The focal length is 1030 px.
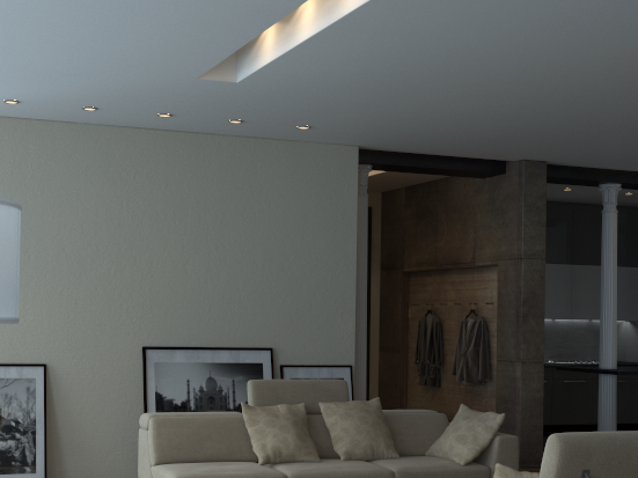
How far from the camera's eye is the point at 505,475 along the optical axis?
4.35 m

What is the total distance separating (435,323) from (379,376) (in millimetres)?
1419

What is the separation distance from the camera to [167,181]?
8765 mm

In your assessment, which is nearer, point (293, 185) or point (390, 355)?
point (293, 185)

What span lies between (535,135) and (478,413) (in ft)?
8.62

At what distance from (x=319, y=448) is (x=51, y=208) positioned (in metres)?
2.98

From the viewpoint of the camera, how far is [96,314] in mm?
8432

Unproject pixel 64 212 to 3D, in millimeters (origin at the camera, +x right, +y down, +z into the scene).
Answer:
(-2105, -223, 8378)

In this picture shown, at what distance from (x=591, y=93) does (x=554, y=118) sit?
0.90 meters

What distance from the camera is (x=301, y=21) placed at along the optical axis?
6060mm

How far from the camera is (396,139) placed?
9.21 metres

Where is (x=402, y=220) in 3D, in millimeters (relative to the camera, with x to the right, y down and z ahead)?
(984, -215, 12412)

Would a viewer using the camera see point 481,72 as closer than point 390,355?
Yes

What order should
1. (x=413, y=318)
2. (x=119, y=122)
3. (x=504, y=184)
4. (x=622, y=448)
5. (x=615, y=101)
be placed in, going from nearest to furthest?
(x=622, y=448) → (x=615, y=101) → (x=119, y=122) → (x=504, y=184) → (x=413, y=318)

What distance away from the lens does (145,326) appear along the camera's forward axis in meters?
8.60

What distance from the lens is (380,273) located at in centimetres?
1285

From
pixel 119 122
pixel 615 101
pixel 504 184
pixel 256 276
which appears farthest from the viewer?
pixel 504 184

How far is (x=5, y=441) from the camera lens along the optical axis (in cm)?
793

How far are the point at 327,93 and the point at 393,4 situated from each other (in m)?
2.07

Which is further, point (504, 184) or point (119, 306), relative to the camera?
point (504, 184)

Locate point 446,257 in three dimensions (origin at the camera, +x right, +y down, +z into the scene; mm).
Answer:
(1390, 210, 11461)

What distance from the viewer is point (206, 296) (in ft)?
29.0

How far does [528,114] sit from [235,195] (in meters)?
2.56
